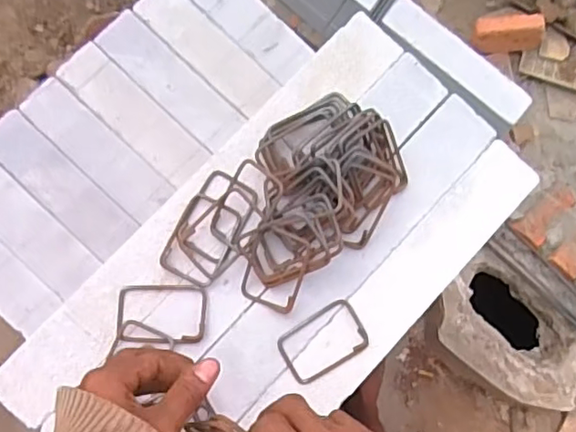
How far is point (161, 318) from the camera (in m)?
0.652
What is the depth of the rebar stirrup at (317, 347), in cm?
66.6
